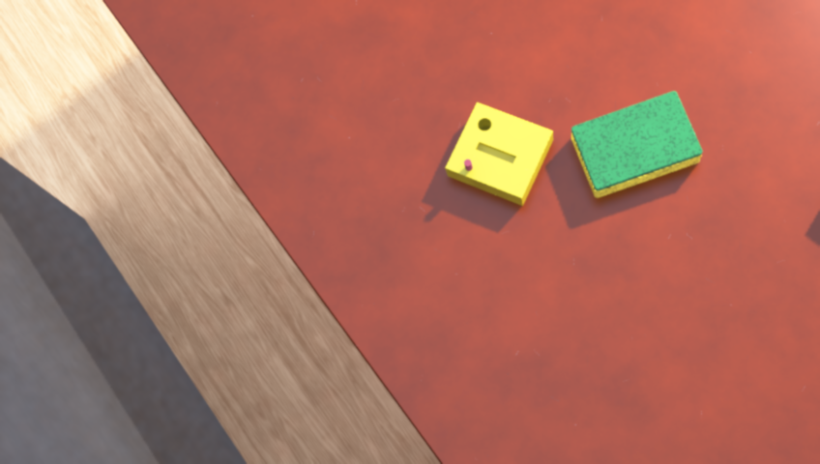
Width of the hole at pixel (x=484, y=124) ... 15 mm
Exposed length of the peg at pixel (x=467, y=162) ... 15 mm
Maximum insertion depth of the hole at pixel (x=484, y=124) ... 22 mm
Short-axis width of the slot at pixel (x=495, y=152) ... 9 mm
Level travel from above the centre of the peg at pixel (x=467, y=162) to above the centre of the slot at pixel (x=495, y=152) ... 32 mm
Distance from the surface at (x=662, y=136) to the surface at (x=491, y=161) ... 176 mm
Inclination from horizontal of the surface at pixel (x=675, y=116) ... 0 degrees
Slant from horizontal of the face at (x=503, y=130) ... 0 degrees
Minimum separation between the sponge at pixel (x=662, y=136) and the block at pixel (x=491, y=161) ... 19 mm
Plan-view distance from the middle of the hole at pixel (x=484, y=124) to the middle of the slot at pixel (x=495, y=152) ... 34 mm
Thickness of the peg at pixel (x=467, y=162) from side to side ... 8 mm
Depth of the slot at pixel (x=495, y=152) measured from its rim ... 6 mm
